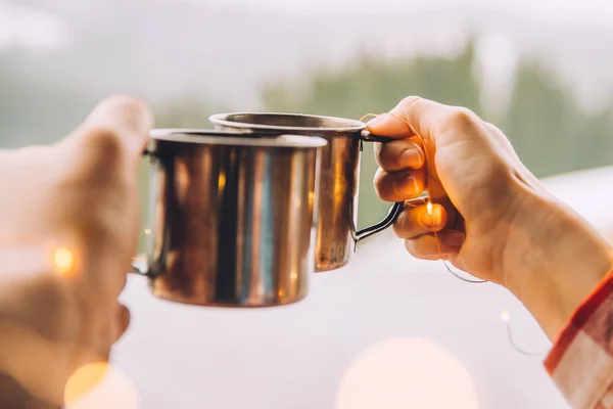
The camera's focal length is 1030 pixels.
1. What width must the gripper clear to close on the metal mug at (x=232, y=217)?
Looks like 8.6 centimetres.
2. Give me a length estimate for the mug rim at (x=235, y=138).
8.5 centimetres or so.
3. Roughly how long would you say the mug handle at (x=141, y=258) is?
6.4 centimetres, roughly.
